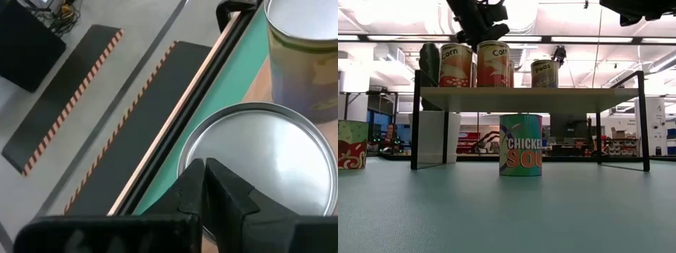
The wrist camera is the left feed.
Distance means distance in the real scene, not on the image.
Operator: How far off is point x=40, y=215 from point x=40, y=114? Tell me briefly.
Robot: About 2.9 ft apart.
Operator: Let me know the depth of the bare silver lid at x=260, y=163. Tell me briefly.
Robot: Maybe 0.4 ft.
Operator: Does point x=37, y=159 appear closer to the camera than point x=280, y=38 in this picture? Yes or no?
Robot: no
Operator: What's the camera depth reading for point x=77, y=157? Tell me briefly.
Robot: Estimated at 5.5 ft.
Operator: Hey, which is nearer the camera, point x=40, y=215 or point x=40, y=114? Tell me briefly.
Robot: That would be point x=40, y=215.
Operator: How far away from the viewer does point x=117, y=53 sit? Tell me briefly.
Robot: 6.4 ft or so.
Operator: Depth to point x=1, y=162, please. Tell me briefly.
Robot: Roughly 6.7 ft.
